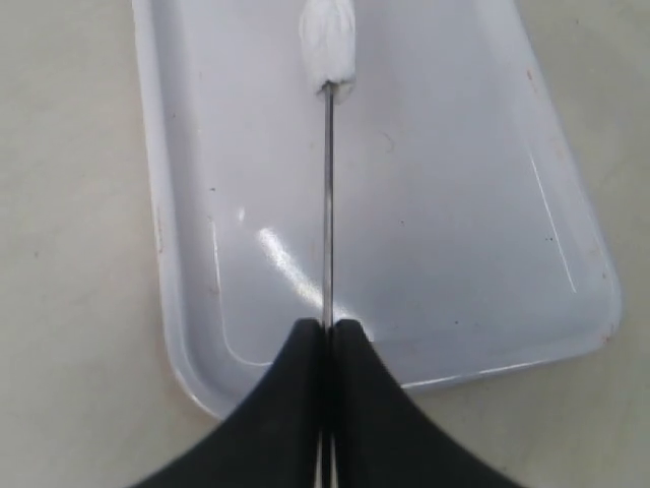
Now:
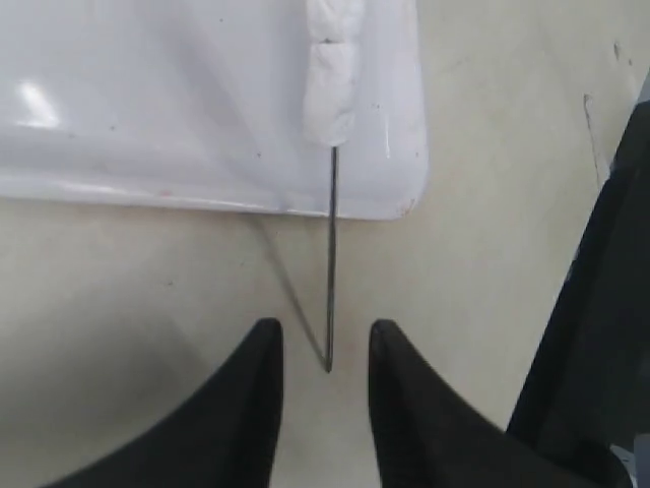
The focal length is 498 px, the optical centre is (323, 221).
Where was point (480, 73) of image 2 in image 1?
out of view
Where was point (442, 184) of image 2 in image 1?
[638, 293]
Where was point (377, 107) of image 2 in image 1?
[551, 241]
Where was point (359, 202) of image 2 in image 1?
[557, 343]
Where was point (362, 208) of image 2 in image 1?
[562, 349]
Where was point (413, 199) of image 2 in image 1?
[612, 325]
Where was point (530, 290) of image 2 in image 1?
out of view
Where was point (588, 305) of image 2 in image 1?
out of view
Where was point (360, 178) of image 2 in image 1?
[552, 316]
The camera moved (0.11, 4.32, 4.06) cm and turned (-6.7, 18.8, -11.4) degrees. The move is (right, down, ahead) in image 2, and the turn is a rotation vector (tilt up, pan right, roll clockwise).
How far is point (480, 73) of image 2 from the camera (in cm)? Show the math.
In image 1: out of view, so can't triangulate
Depth ~ 28.4 cm
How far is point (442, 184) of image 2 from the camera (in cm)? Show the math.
In image 1: (638, 293)
Lens distortion: small
Without the rotation = (638, 293) rotated by (6.7, -18.8, 11.4) degrees = (429, 266)
Parallax in y = 266 - 184 = 82 px
Pixels from centre = 266 - 221 = 45 px
Depth = (focal length * move down - pixels from centre * move ahead) / parallax = (498 * 4.32 - 45 * 4.06) / 82 = (2151.36 - 182.7) / 82 = 1968.66 / 82 = 24.0 cm
